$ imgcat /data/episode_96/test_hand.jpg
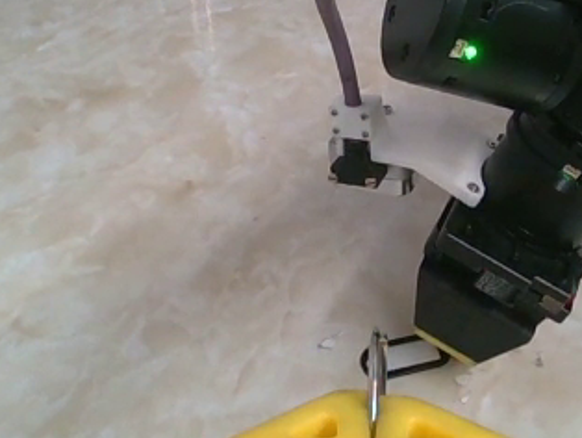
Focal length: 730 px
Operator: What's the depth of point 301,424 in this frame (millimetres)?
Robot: Around 84 mm.
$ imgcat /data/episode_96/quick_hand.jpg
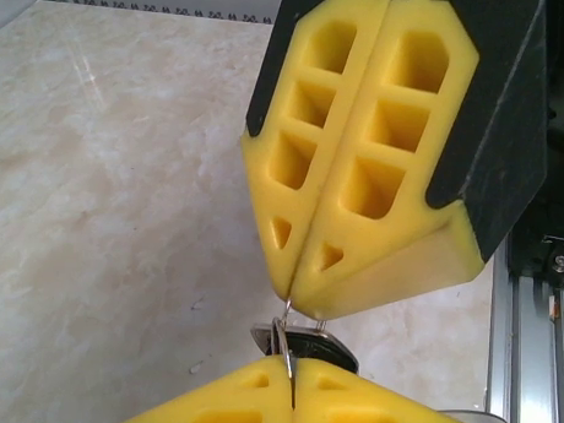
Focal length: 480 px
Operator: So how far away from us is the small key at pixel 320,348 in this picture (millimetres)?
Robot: About 104 mm.
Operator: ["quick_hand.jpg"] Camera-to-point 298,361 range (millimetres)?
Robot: 89 mm or so.
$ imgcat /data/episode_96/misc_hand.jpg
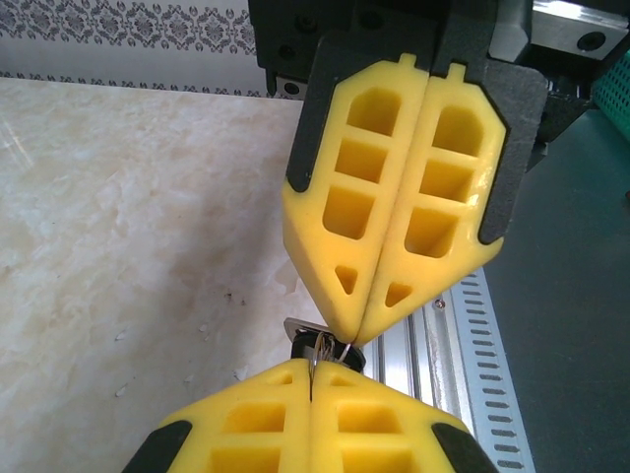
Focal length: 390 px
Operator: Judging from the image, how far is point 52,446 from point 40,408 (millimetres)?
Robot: Just about 34 mm.
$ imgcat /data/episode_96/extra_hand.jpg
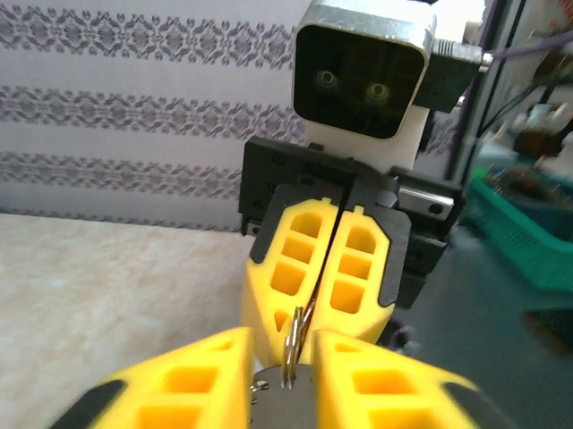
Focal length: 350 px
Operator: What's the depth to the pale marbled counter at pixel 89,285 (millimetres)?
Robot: It's 537 mm away.
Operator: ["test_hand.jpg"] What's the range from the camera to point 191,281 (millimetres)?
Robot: Around 430 mm.
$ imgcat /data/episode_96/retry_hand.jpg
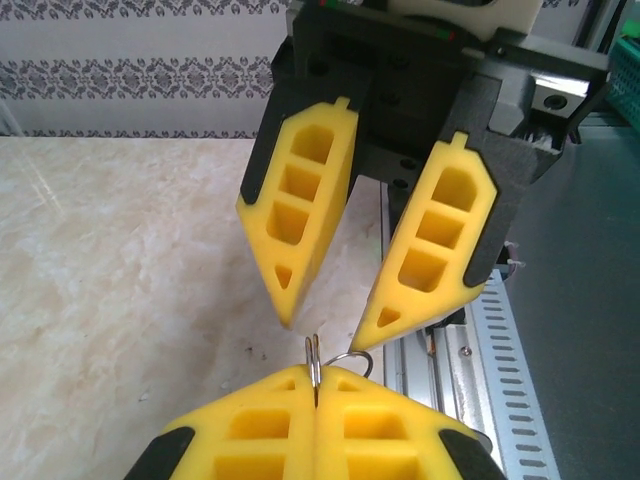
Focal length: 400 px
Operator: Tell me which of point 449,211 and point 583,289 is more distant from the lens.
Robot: Point 583,289 is deeper.
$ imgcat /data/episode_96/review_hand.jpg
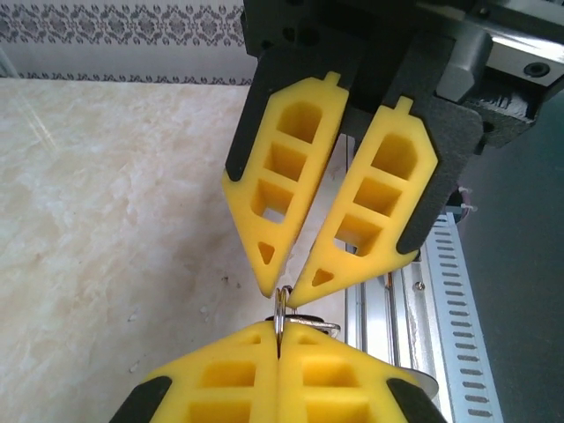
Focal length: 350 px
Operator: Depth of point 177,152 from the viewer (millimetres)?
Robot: Estimated at 513 mm.
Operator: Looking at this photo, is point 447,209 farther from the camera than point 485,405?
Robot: yep
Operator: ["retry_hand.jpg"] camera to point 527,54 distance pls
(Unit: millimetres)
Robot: Its depth is about 111 mm.
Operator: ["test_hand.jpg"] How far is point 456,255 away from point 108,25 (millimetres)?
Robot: Just about 445 mm.
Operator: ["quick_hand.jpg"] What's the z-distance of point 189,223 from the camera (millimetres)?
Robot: The depth is 432 mm.
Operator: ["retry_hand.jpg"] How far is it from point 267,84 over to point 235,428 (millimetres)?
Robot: I'd say 662 mm.
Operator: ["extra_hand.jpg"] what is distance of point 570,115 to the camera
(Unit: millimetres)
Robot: Depth: 1008 mm.
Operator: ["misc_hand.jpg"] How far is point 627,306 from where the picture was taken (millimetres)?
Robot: It's roughly 384 mm from the lens.
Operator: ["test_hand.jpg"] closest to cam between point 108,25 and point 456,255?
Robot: Point 456,255 sits closer.
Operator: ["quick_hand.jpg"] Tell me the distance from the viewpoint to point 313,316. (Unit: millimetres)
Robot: It's 102 mm away.
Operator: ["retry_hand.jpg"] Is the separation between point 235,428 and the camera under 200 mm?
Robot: yep
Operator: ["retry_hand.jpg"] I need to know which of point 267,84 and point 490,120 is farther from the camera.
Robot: Point 267,84, it's more distant.
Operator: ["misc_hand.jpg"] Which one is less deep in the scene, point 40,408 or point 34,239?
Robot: Should be point 40,408.
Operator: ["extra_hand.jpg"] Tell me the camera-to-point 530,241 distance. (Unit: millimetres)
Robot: Its depth is about 606 mm.
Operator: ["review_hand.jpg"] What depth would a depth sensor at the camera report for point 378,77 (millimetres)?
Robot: Around 106 mm.
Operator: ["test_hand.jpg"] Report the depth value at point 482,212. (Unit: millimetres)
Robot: It's roughly 303 mm from the lens.
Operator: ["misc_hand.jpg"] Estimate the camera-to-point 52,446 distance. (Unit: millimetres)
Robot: About 285 mm.
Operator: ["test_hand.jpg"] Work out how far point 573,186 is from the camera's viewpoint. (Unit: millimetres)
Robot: Somewhere near 269 mm.
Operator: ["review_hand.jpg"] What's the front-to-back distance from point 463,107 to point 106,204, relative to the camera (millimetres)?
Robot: Point 106,204 is 367 mm farther back.
